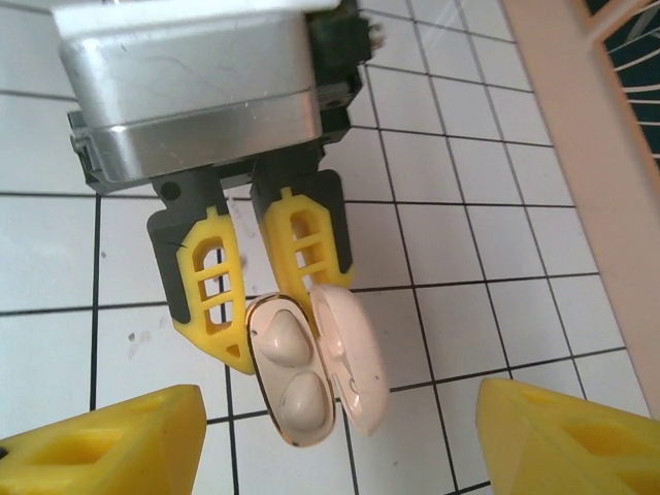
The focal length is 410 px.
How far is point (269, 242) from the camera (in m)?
0.15
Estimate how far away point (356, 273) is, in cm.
41.9
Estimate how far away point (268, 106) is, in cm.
7.4
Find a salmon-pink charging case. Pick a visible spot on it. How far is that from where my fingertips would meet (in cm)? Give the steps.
Where the fingertips would meet: pixel (338, 402), depth ≈ 9.3 cm
Salmon-pink charging case: pixel (299, 365), depth ≈ 13.4 cm
Forward = object depth - fingertip depth = 13.4 - 9.3 = 4.1 cm
Right of the fingertips ≈ -1.2 cm
Down from the fingertips ≈ 0.3 cm
Straight-line distance = sqrt(forward^2 + right^2 + down^2) = sqrt(4.1^2 + (-1.2)^2 + 0.3^2) = 4.3 cm
